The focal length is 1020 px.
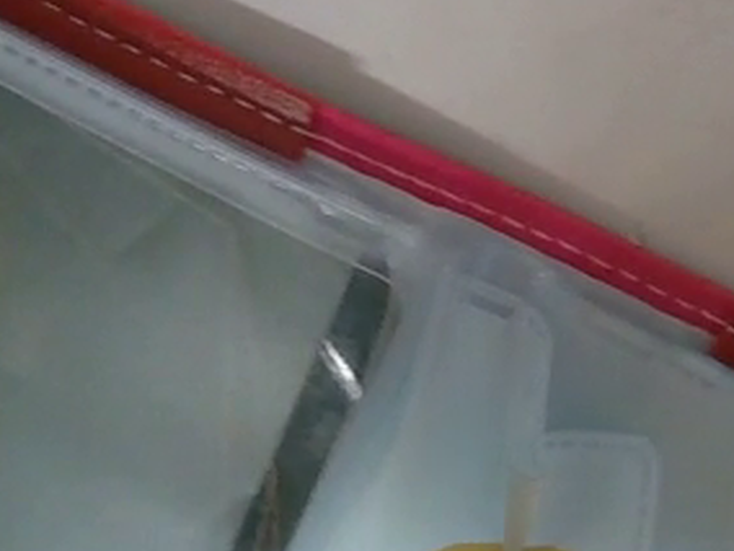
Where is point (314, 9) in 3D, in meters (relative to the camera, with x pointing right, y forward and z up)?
(-0.005, 0.096, 0.025)

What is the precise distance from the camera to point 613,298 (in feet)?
0.312

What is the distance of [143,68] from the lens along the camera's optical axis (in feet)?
0.335

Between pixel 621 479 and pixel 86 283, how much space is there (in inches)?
2.32

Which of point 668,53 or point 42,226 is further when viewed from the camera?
point 42,226

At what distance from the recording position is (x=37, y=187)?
0.109 meters

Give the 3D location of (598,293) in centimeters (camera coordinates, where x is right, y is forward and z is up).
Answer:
(2.2, 9.5, -0.2)

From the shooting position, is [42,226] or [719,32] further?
[42,226]

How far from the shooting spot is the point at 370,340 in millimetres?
103

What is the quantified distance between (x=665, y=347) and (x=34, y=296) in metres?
0.066

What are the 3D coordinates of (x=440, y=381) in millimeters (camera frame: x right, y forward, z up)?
(8, 101, -10)

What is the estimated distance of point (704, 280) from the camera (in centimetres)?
9.4

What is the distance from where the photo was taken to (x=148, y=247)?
107mm

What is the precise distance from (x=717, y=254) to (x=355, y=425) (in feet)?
0.132

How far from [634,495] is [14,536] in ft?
0.236

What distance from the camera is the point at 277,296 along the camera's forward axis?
105 millimetres

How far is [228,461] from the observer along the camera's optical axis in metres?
0.112

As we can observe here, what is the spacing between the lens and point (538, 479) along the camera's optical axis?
101mm

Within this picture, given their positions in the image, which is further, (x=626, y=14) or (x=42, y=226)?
(x=42, y=226)

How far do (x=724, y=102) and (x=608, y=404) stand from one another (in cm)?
3.1
